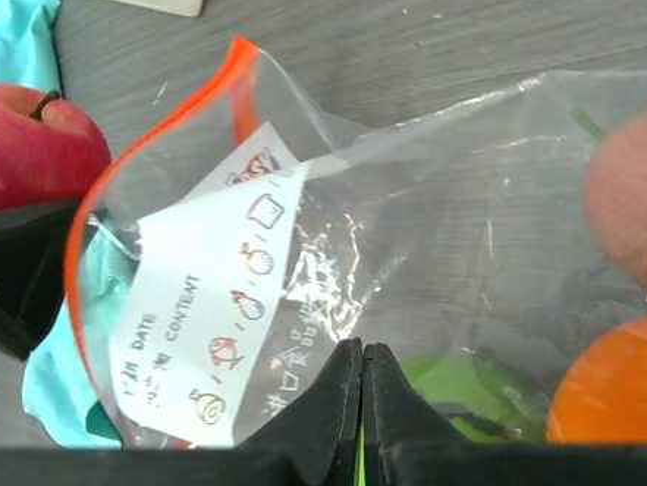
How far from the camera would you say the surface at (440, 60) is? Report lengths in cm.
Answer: 27.3cm
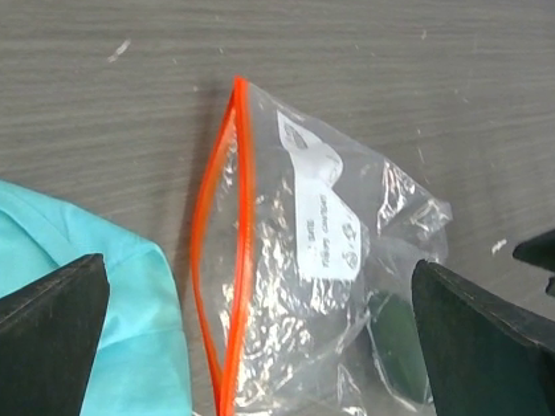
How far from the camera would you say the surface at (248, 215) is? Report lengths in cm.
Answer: 32.4cm
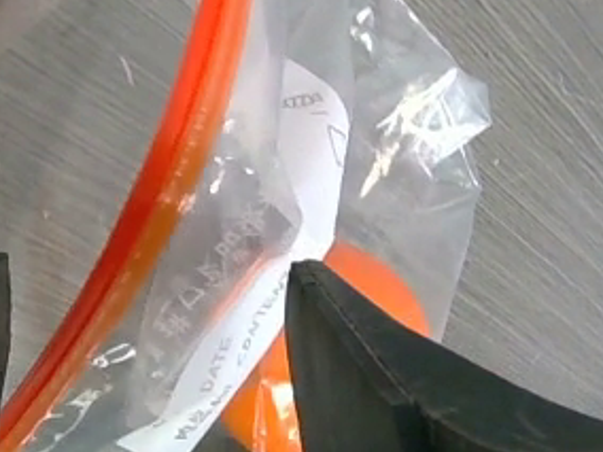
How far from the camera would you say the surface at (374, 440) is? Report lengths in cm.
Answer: 9.5cm
